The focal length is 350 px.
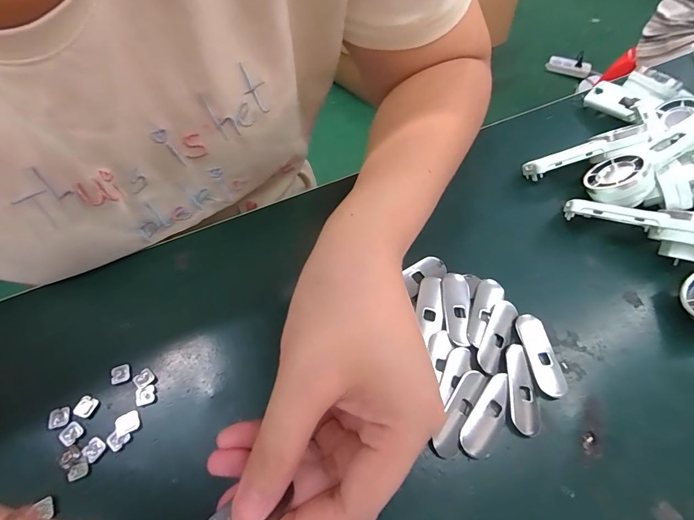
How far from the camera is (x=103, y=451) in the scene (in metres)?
0.192

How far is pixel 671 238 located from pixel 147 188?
1.131 ft

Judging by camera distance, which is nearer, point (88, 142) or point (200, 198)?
point (88, 142)

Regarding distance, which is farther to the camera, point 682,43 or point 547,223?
point 682,43

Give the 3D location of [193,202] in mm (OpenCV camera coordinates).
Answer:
(-107, -40, 246)

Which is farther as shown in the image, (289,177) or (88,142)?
(289,177)

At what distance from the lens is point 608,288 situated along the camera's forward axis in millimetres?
249

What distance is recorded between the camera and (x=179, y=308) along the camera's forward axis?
23.8 centimetres

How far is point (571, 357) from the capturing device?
0.222 meters

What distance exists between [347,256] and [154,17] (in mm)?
144

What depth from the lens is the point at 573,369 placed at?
21.8 centimetres

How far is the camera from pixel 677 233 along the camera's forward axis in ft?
0.776

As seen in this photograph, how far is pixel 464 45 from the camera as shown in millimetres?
260

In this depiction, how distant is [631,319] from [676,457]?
3.21 inches

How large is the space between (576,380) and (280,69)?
257 millimetres

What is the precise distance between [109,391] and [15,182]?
123 mm

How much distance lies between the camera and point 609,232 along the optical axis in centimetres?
27.3

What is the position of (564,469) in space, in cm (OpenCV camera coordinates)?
(11.7, 11.3, 19.0)

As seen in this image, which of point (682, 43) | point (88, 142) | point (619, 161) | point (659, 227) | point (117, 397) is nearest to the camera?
point (88, 142)

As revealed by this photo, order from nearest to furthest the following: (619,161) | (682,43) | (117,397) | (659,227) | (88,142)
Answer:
(88,142) < (117,397) < (659,227) < (619,161) < (682,43)

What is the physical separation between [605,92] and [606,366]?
259 mm

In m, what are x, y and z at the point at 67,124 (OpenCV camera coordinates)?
(-0.129, -0.063, 0.164)

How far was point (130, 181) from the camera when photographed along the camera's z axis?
0.671 feet
